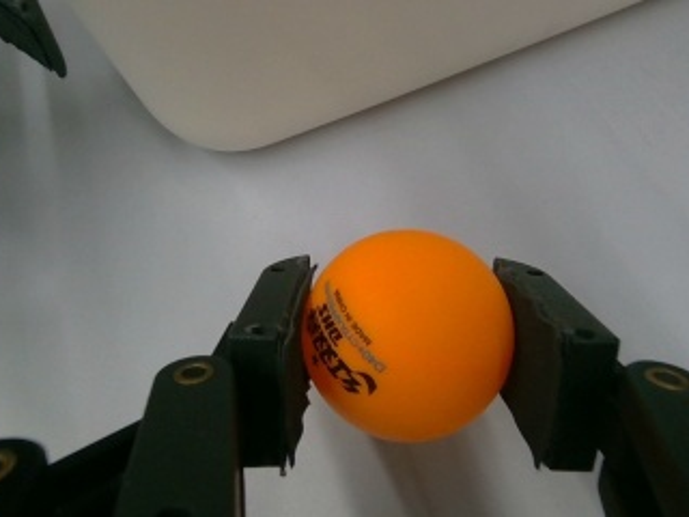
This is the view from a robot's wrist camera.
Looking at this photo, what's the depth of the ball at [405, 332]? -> About 6.3 cm
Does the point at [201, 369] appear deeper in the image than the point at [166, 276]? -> No
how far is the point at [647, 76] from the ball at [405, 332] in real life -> About 16.1 cm
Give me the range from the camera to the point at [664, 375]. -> About 6.2 cm
